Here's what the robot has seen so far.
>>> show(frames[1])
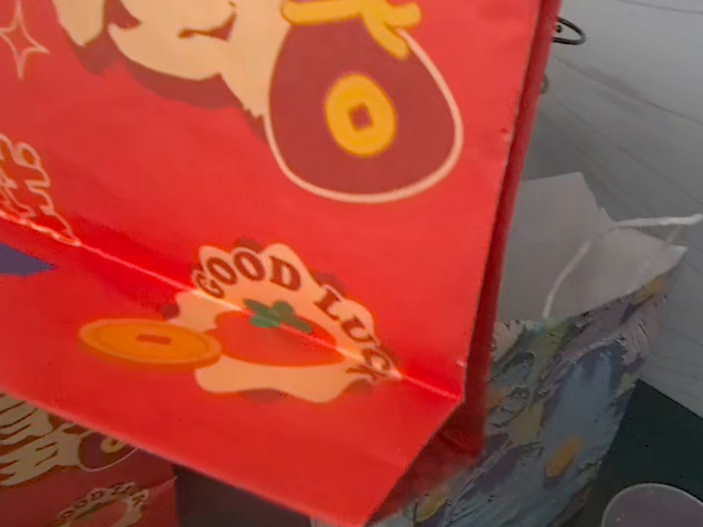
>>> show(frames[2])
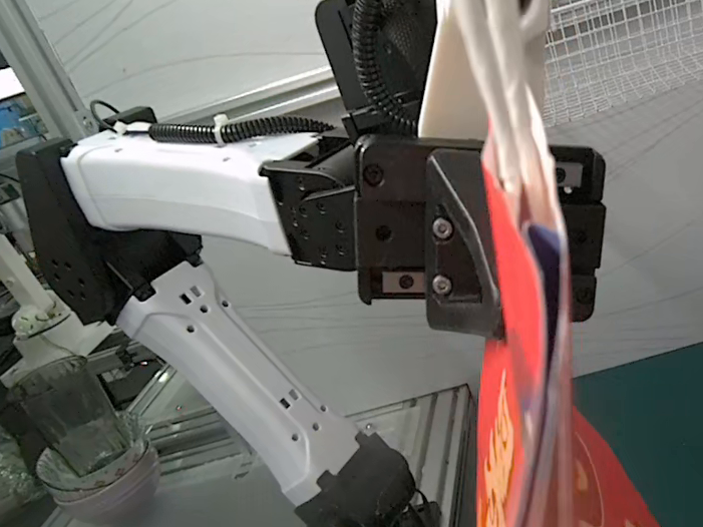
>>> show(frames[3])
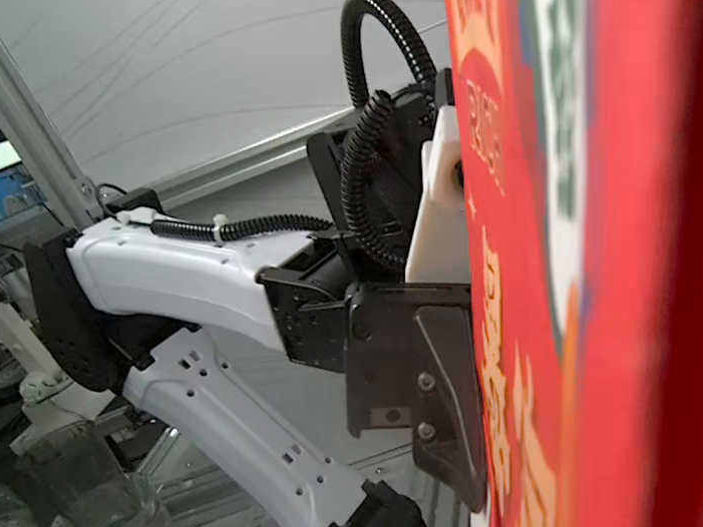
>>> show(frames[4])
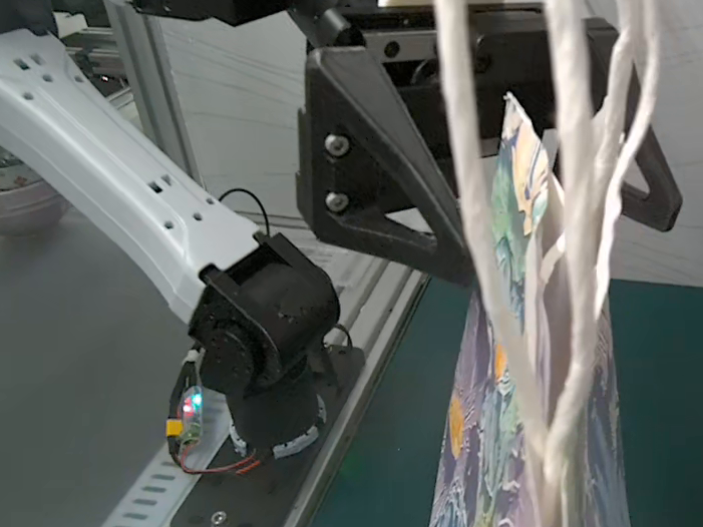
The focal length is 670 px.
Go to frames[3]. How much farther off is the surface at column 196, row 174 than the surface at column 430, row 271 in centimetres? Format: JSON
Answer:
{"estimate_cm": 54}
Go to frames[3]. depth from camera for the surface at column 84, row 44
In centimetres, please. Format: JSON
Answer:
{"estimate_cm": 81}
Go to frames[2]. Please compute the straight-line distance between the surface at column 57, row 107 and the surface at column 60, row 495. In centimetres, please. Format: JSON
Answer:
{"estimate_cm": 42}
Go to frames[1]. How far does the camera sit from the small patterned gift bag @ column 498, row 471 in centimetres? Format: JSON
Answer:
{"estimate_cm": 42}
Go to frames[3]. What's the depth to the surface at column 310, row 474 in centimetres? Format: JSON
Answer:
{"estimate_cm": 55}
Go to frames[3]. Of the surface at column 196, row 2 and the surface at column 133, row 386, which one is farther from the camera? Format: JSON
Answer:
{"estimate": "surface at column 196, row 2"}
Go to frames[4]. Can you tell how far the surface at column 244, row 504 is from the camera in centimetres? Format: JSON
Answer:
{"estimate_cm": 50}
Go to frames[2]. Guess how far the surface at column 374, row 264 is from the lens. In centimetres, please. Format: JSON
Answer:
{"estimate_cm": 34}
